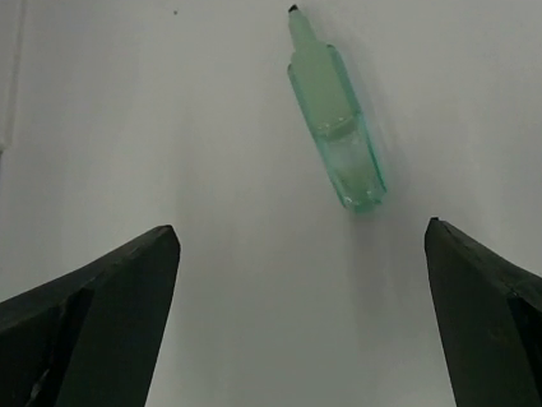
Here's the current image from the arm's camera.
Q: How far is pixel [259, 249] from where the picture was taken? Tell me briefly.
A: 24.0 centimeters or so.
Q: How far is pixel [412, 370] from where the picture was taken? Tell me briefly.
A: 19.6 centimeters or so.
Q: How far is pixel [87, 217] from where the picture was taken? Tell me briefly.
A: 29.4 centimeters or so.
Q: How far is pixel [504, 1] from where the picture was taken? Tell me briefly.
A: 21.4 centimeters or so.
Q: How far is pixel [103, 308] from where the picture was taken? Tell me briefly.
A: 10.4 centimeters or so.
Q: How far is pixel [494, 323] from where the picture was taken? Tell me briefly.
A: 9.2 centimeters or so.
